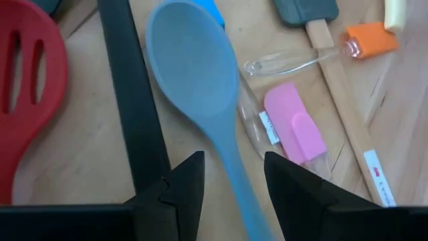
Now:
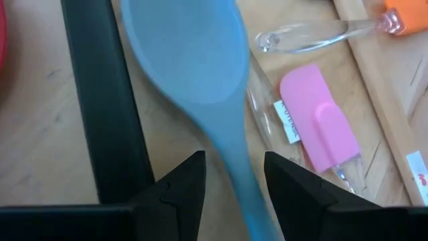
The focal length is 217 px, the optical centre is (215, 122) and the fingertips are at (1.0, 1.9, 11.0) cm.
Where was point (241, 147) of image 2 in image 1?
[234, 148]
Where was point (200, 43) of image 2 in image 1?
[203, 72]
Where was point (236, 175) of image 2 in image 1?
[231, 170]
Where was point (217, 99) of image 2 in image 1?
[216, 111]
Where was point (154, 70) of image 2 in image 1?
[168, 88]
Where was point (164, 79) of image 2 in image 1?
[176, 95]
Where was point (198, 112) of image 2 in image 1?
[201, 121]
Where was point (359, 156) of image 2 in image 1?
[326, 154]
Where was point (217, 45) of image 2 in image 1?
[215, 73]
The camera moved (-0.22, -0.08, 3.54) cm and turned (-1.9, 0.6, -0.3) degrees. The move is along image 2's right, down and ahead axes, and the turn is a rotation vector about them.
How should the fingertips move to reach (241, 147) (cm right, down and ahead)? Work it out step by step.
In image 1: (234, 148)
Lens distortion: small
With the camera's turn undone = (234, 148) rotated by (1.9, -0.6, 0.3) degrees = (232, 141)
Parallax in x = 232 - 241 = -9 px, too small to triangulate
Estimated depth ~ 9.7 cm
Right of the camera = (x - centre x) * depth / focal length = (241 - 215) * 9.7 / 217 = 1.2 cm
Down from the camera = (y - centre y) * depth / focal length = (147 - 122) * 9.7 / 217 = 1.1 cm
Offset = (right, down, depth) - fingertips = (1.2, 1.1, 9.7) - (1.0, 1.9, 11.0) = (0.2, -0.8, -1.3) cm
Between the fingers? maybe
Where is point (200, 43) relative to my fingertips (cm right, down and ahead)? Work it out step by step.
In image 1: (203, 72)
Lens distortion: small
With the camera's turn undone = (203, 72) rotated by (1.9, -0.6, 0.3) degrees = (201, 64)
Parallax in y = 64 - 43 = 21 px
Pixels from centre = 64 - 122 = -58 px
Depth = (focal length * move down - pixels from centre * move ahead) / parallax = (217 * (-0.08) - (-58) * 3.54) / 21 = (-17.36 - (-205.32)) / 21 = 187.96 / 21 = 9.0 cm
Right of the camera = (x - centre x) * depth / focal length = (200 - 215) * 9.0 / 217 = -0.6 cm
Down from the camera = (y - centre y) * depth / focal length = (43 - 122) * 9.0 / 217 = -3.3 cm
Offset = (right, down, depth) - fingertips = (-0.6, -3.3, 9.0) - (1.0, 1.9, 11.0) = (-1.6, -5.2, -2.0) cm
Between the fingers? no
